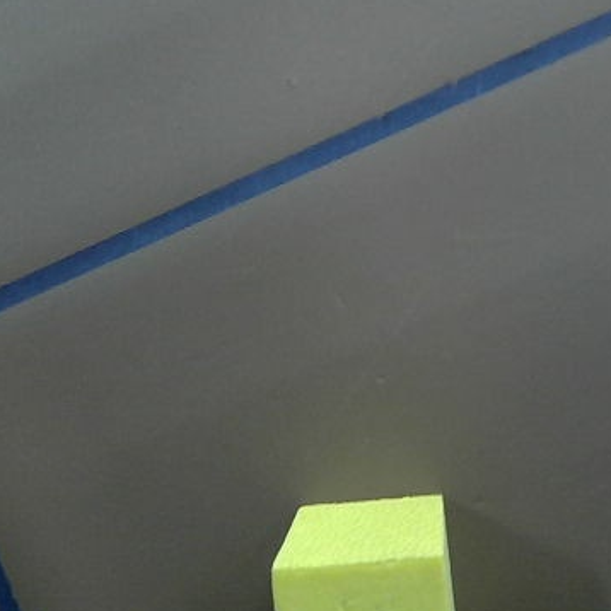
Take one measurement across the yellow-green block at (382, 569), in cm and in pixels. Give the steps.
Physical size: about 6.2 cm
Edge pixels: (272, 579), (448, 564)
Apparent size = sqrt((448 - 272)^2 + (579 - 564)^2) = 177 px
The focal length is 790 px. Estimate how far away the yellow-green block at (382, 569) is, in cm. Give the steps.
Distance = focal length * physical size / apparent size = 790 * 6.2 / 177 = 27.7 cm
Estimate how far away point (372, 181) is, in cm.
33.4
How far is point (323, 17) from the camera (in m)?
0.34
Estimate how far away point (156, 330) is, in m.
0.34
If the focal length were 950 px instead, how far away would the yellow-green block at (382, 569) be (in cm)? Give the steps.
Distance = focal length * physical size / apparent size = 950 * 6.2 / 177 = 33.3 cm
